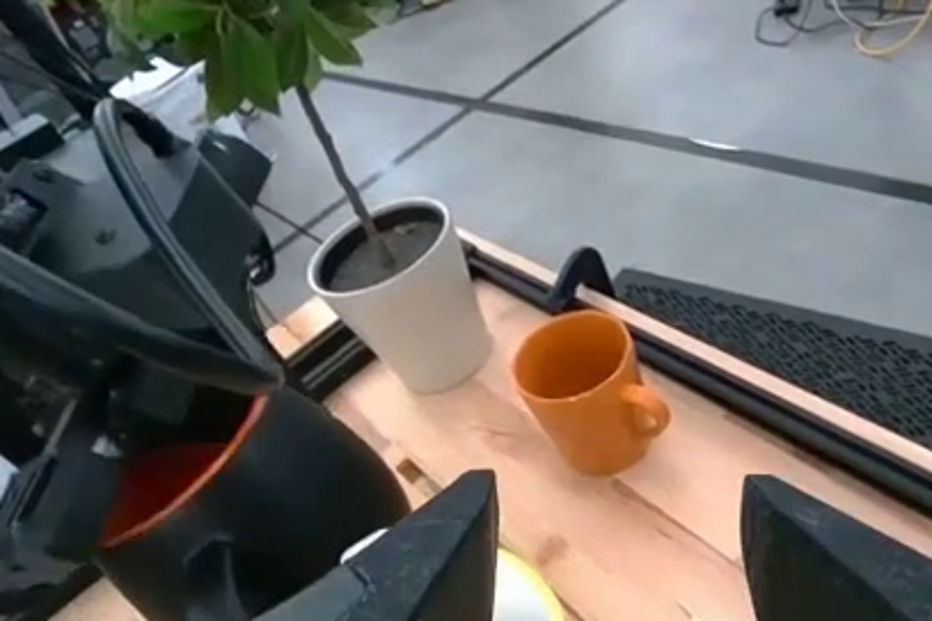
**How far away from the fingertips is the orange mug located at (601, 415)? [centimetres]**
40.4 cm.

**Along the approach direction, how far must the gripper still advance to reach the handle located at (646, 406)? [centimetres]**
36.9 cm.

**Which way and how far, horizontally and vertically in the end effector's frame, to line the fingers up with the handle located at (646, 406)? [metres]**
Right: 0.058 m; down: 0.139 m.

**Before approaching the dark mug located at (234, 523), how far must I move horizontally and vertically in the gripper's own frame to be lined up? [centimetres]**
Left: 11.0 cm; down: 7.1 cm.

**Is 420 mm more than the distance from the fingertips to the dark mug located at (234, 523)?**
Yes.

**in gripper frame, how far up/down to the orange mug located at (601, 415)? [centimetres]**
Down: 14.8 cm.

